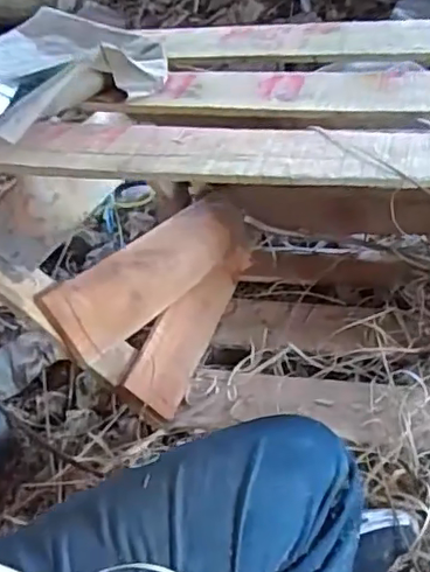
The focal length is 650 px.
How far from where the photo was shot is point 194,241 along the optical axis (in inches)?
31.30

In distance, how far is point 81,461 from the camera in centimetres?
71.3

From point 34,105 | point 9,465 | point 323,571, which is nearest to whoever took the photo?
point 323,571

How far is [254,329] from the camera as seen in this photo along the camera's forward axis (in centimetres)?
79.0

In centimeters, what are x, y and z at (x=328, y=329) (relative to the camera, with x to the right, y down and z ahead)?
(13.7, 5.3, 75.9)

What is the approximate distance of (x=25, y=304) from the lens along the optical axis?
25.70 inches

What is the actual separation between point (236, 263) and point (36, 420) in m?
0.303

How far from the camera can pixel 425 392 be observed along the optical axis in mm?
656

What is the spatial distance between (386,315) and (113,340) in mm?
314

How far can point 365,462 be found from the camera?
2.130 ft

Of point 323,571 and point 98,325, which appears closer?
point 323,571

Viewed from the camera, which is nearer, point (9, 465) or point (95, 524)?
point (95, 524)

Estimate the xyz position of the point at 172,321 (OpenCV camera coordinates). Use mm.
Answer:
(-44, 42, 748)

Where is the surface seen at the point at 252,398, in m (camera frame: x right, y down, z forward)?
(0.045, 0.127, 0.723)

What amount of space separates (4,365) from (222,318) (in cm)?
27.0

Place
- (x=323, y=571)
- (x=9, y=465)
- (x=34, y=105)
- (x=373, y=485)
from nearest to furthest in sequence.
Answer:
(x=323, y=571) → (x=34, y=105) → (x=373, y=485) → (x=9, y=465)

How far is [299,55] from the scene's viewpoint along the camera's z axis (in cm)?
65.9

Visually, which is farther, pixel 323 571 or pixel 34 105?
pixel 34 105

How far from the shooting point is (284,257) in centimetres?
88.7

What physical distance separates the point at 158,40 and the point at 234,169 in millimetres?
306

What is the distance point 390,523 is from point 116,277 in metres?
0.373

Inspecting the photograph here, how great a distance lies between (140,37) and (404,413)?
48.4 cm

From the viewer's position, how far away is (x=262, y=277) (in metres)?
0.860
